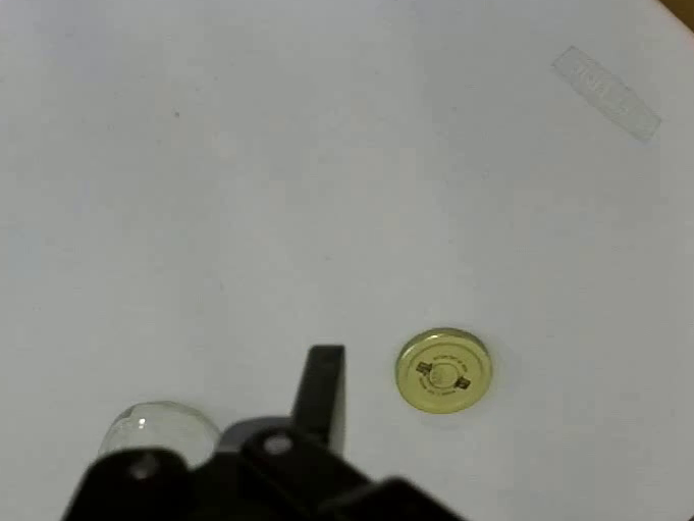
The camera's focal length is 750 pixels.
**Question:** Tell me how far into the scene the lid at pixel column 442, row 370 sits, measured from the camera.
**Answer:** 52.3 cm

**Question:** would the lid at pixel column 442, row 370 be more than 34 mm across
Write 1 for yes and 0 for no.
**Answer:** 1

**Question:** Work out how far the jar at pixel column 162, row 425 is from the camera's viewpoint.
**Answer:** 51.5 cm

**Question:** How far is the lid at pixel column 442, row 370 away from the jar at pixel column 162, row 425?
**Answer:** 19.7 cm

